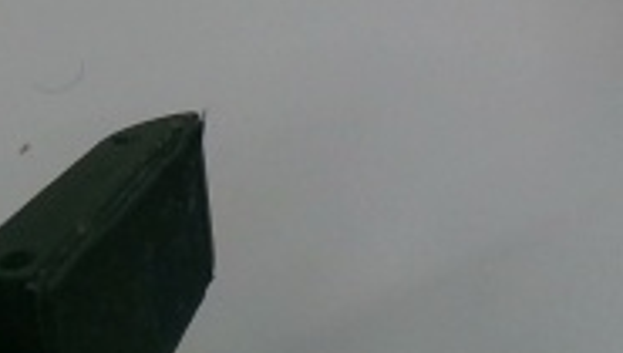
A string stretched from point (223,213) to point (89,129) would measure 2.0 inches.
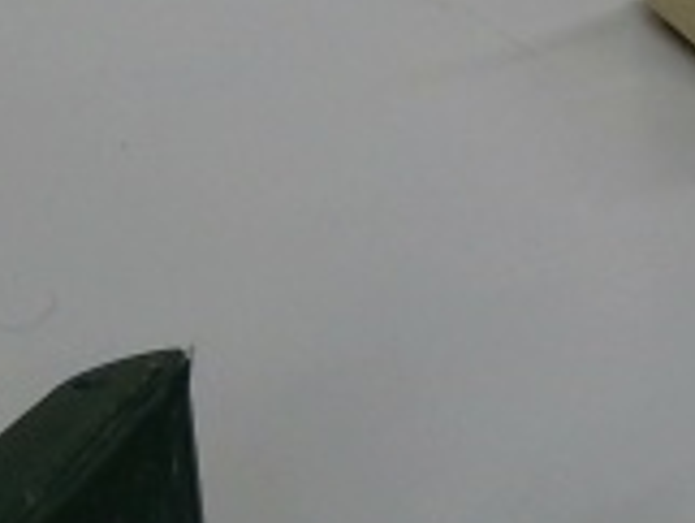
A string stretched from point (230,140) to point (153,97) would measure 1.3 inches.
